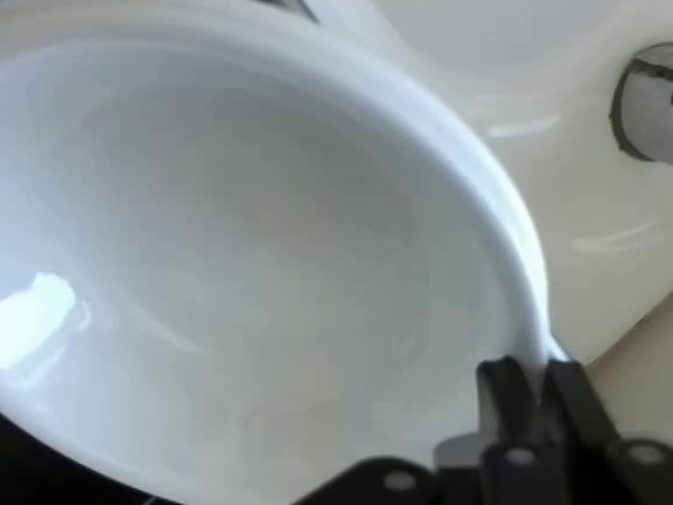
Prompt: Of the spot at column 224, row 215 and the spot at column 153, row 116, which sits deeper in the scene?
Response: the spot at column 224, row 215

Prompt: Of the spot at column 370, row 44 and the white plate at column 199, row 248, which sits deeper in the scene?
Response: the spot at column 370, row 44

Prompt: Of the spot at column 397, row 153 and the spot at column 39, row 302, which sits deeper in the scene?
Response: the spot at column 39, row 302

Prompt: Of the spot at column 276, row 332 and the spot at column 121, row 40, which sits deeper in the scene?
Response: the spot at column 276, row 332

